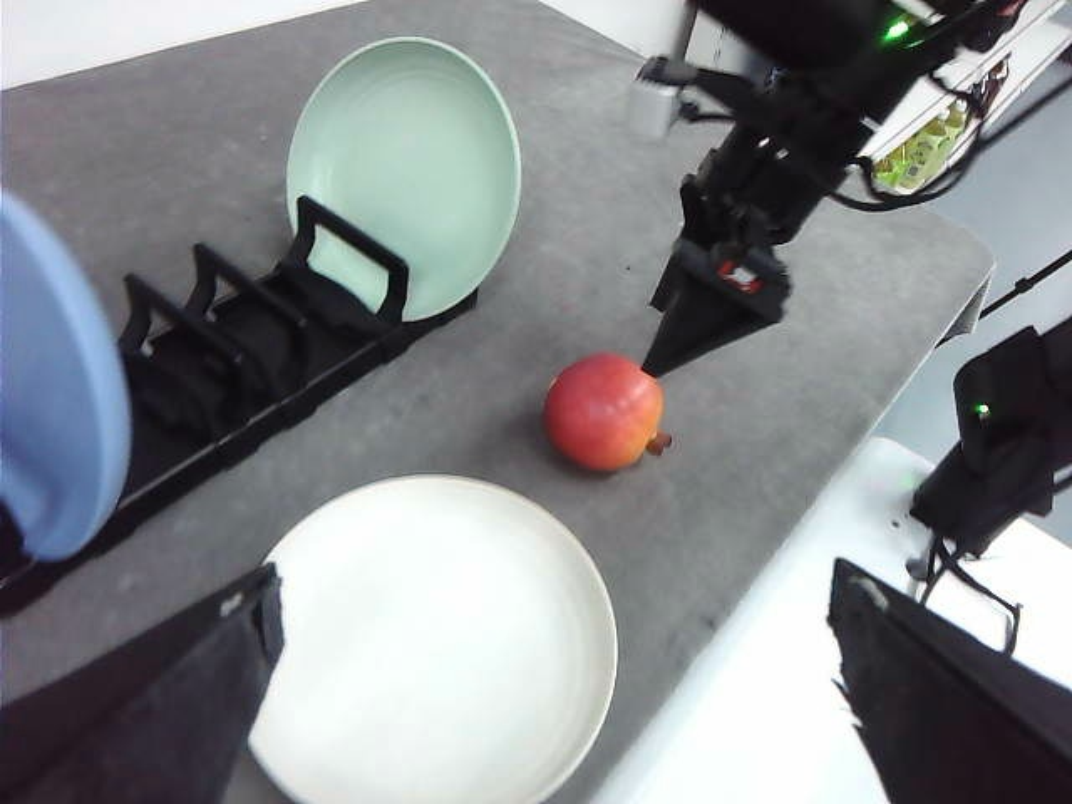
In the wrist camera image, which vertical direction is the white plate near (444, 677) from the black rack near (243, 364)? Reply with down or up.
down

in this photo, which way does the black rack near (243, 364) have to slide to end up at the white plate near (444, 677): right or left?
right

From the camera's view, to reach the pomegranate, which way must the black rack near (243, 364) travel horizontally?
right

Vertical direction only, in the image: which way is the pomegranate from the white plate near (444, 677), up or down?
up

